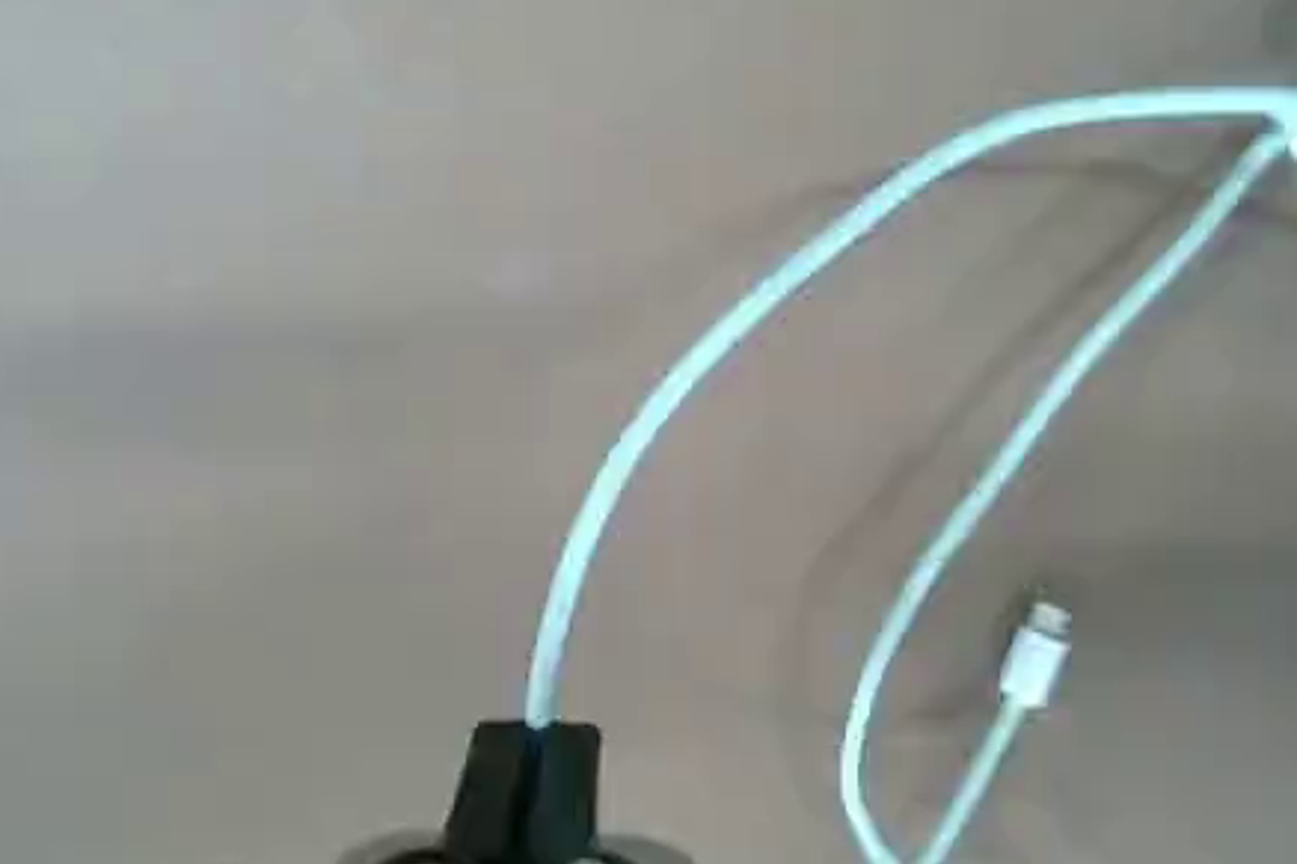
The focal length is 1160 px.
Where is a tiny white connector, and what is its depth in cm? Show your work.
Pixel: (1034, 660)
Edge pixels: (1016, 705), (1056, 605)
Apparent size = sqrt((1056 - 1016)**2 + (705 - 605)**2) = 108 px
Actual size ~ 2.5 cm
Depth = focal length * actual size / apparent size = 1160 * 2.5 / 108 = 26.9 cm
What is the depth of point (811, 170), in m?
0.243
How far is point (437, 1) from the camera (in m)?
0.250
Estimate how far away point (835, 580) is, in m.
0.264
